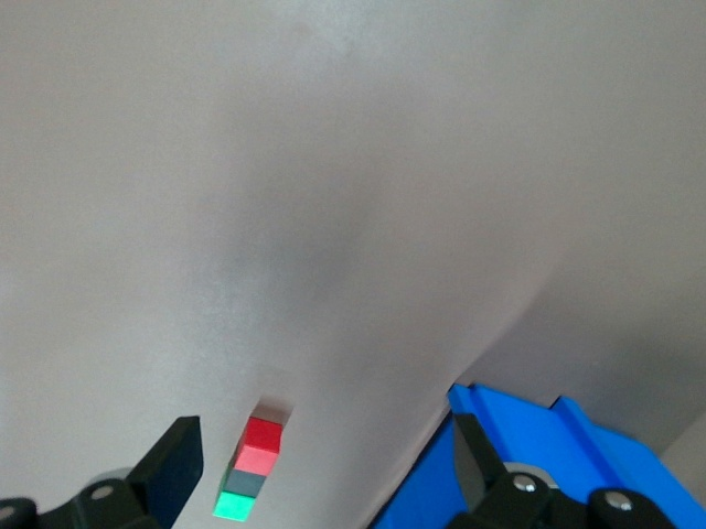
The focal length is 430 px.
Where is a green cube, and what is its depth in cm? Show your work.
Position in the image: (232, 506)
Edges: (216, 502), (250, 511)
Size in pixels = sqrt((250 - 216)^2 + (511 - 502)^2) = 35 px
Actual size ≈ 3.5 cm
Distance from the camera = focal length * actual size / size in pixels = 430 * 3.5 / 35 = 43.0 cm
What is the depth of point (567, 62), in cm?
30.9
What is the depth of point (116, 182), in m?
0.32
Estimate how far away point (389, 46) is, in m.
0.30
